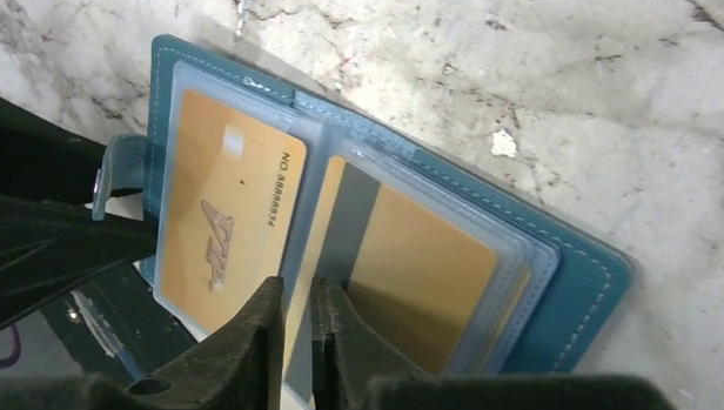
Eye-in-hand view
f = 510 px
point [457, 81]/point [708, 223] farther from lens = point [457, 81]
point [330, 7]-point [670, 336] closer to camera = point [670, 336]
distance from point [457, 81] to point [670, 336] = 0.074 metres
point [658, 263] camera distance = 0.109 metres
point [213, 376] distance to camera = 0.074 metres
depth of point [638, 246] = 0.111 metres
